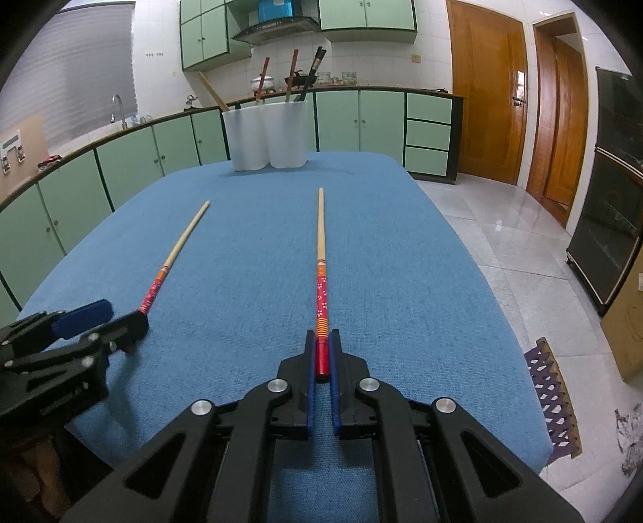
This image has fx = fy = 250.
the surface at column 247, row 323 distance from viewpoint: 141 mm
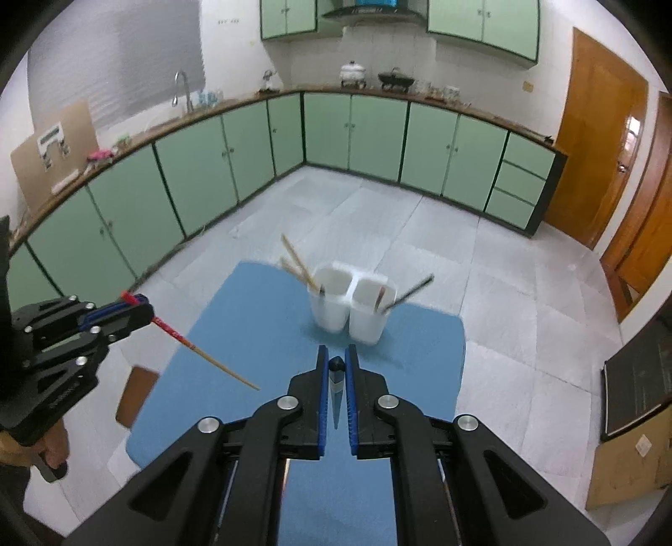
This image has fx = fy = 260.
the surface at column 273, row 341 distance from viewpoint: 509 mm
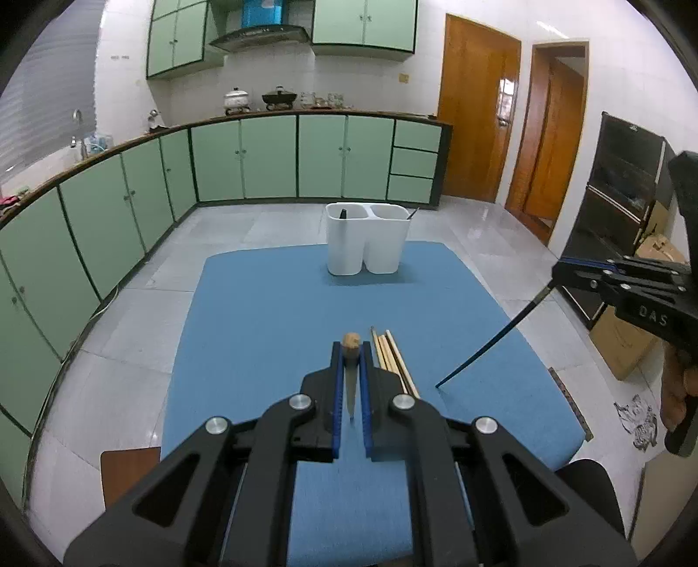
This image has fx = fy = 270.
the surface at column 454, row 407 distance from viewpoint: 305 mm
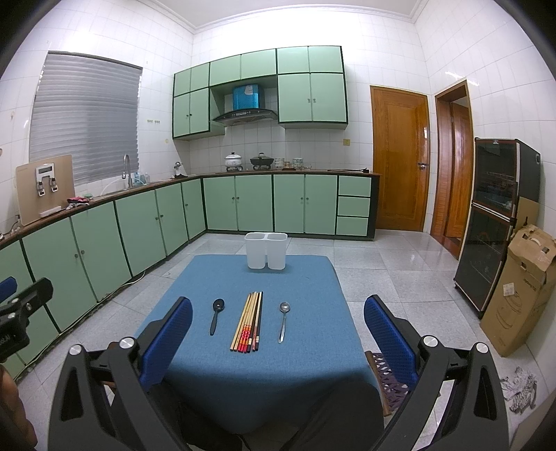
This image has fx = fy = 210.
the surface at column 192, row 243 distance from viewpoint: 2440 mm
